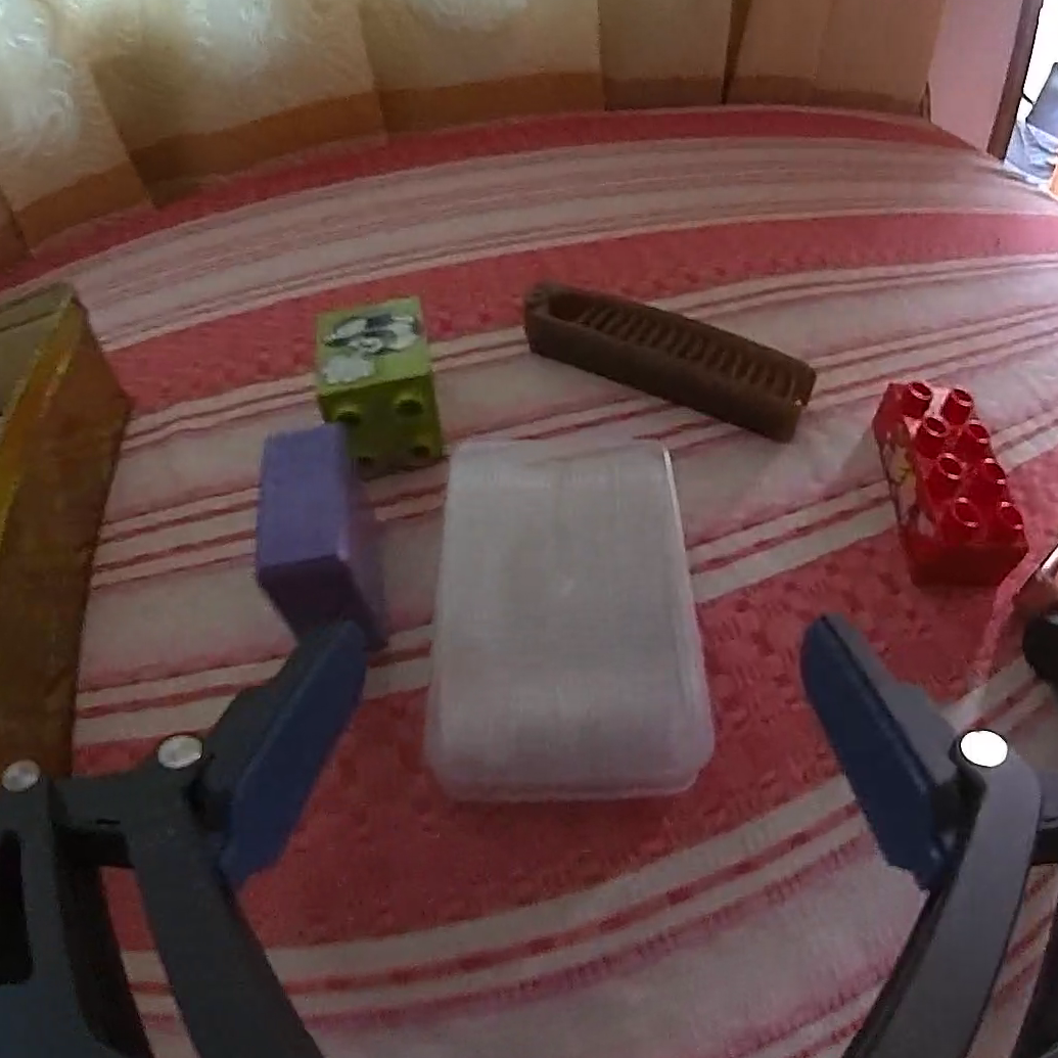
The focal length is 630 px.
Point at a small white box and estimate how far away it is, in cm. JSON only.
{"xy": [567, 683], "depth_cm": 10.8}
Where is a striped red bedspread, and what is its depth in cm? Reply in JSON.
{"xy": [721, 932], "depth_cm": 9.3}
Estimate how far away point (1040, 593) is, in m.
0.132
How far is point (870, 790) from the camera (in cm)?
7.4
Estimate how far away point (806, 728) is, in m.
0.124
